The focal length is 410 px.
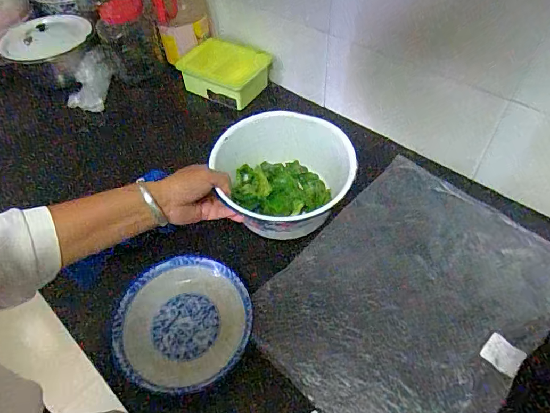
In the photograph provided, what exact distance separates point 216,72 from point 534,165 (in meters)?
0.583

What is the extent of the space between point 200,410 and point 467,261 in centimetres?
40.5

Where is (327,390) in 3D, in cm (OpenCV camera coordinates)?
(5.9, 21.1, 49.3)

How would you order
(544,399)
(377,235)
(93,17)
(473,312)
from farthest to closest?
(93,17) → (377,235) → (473,312) → (544,399)

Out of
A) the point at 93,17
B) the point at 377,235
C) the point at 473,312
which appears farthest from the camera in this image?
the point at 93,17

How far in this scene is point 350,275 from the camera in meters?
0.585

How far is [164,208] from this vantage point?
0.458m

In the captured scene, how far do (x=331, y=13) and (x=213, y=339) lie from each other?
1.858 feet

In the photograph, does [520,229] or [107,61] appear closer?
[520,229]

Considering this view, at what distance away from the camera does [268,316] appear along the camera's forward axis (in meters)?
0.536

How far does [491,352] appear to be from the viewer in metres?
0.515

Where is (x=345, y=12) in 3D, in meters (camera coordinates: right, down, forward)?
(0.119, -0.333, 0.691)

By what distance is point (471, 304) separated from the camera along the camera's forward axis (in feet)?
1.831

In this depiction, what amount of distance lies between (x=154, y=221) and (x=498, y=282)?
0.456m

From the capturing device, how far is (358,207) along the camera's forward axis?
652mm

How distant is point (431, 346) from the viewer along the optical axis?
0.525 m

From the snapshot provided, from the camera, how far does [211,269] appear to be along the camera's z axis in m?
0.561

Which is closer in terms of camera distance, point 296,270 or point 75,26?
point 296,270

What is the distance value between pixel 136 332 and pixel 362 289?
0.992 feet

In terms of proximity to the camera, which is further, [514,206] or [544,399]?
[514,206]

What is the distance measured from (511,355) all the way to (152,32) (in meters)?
0.798

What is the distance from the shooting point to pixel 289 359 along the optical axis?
50.8 centimetres

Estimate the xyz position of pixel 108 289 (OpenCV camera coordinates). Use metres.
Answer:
(-0.216, 0.106, 0.525)
